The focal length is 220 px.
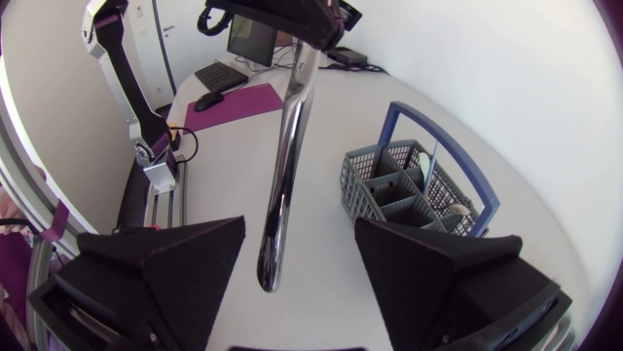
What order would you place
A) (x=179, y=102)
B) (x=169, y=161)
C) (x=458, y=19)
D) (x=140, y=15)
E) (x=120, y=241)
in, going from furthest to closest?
1. (x=140, y=15)
2. (x=179, y=102)
3. (x=458, y=19)
4. (x=169, y=161)
5. (x=120, y=241)

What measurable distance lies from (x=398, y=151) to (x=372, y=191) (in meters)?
0.097

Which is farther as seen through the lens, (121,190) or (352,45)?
(121,190)

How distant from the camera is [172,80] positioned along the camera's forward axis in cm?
226.4

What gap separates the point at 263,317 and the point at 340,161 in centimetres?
36.8

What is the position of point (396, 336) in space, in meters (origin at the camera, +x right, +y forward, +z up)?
(0.038, 0.064, -0.071)

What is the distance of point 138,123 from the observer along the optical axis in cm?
31.7

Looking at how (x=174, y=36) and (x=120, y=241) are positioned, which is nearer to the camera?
(x=120, y=241)

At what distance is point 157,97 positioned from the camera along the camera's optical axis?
233.3 centimetres

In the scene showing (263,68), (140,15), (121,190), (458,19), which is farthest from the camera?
(140,15)

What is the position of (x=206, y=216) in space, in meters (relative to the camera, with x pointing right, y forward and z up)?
(-0.192, 0.407, -0.105)

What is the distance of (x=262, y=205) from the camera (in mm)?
426

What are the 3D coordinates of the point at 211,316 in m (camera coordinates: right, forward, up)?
(-0.038, 0.071, -0.064)

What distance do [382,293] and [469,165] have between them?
177 millimetres

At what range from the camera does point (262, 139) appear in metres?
0.587

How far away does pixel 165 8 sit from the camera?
163.7 centimetres

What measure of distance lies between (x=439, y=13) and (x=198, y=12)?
7.739 ft

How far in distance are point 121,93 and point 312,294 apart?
0.468 m

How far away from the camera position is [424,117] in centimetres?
24.4

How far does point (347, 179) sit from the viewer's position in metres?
0.348

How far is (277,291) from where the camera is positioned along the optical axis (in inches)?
11.82

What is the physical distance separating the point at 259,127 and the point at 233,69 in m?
0.562

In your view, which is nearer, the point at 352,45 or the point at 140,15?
the point at 352,45
